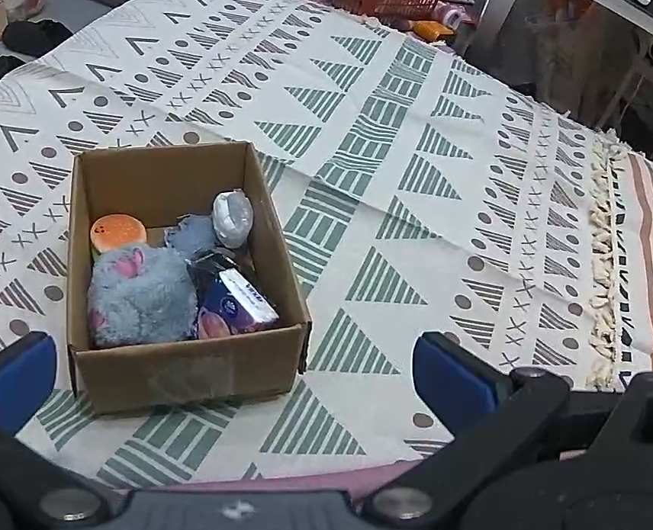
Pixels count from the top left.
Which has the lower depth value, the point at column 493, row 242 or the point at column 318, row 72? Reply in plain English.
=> Between the point at column 493, row 242 and the point at column 318, row 72, the one closer to the camera is the point at column 493, row 242.
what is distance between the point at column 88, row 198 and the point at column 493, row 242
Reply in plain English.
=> The vector from the point at column 88, row 198 to the point at column 493, row 242 has a length of 418 millimeters.
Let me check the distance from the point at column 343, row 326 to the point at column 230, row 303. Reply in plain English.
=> The direct distance between the point at column 343, row 326 and the point at column 230, row 303 works out to 132 millimeters.
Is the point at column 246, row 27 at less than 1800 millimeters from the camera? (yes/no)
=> yes
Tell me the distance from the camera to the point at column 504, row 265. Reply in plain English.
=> The distance between the lens and the point at column 504, row 265 is 585 millimeters.
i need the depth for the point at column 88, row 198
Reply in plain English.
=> From the viewpoint of this photo, the point at column 88, row 198 is 462 millimeters away.
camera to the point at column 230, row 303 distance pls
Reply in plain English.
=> Looking through the camera, the point at column 230, row 303 is about 393 millimeters away.
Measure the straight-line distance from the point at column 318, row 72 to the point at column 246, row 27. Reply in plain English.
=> The distance separating the point at column 318, row 72 and the point at column 246, row 27 is roughly 137 millimeters.
